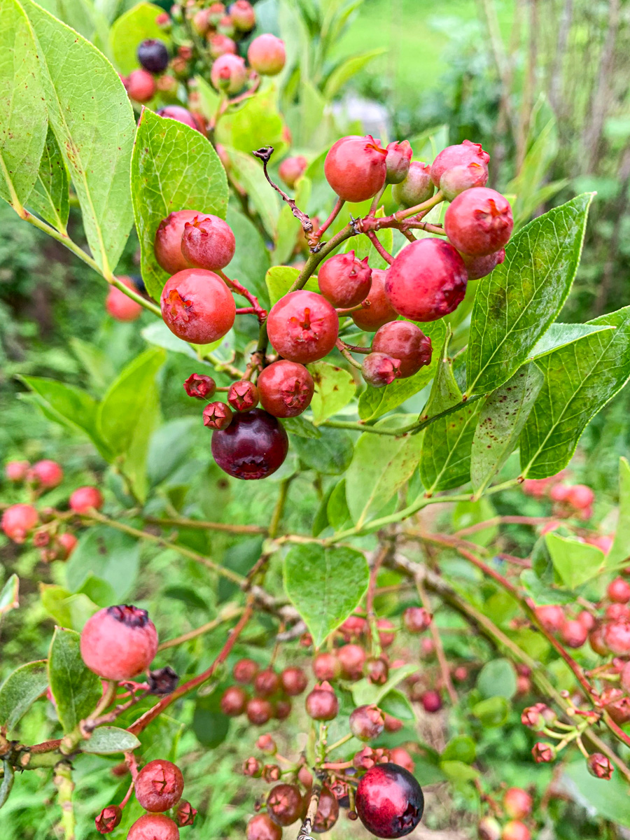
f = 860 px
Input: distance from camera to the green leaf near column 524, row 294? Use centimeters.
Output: 15.1
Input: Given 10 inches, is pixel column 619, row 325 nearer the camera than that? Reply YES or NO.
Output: YES
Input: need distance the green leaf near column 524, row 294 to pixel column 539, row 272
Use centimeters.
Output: 0.5
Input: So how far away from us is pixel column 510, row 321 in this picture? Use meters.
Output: 0.155
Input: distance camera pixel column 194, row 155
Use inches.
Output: 6.6
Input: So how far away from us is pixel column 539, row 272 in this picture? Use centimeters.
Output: 14.8
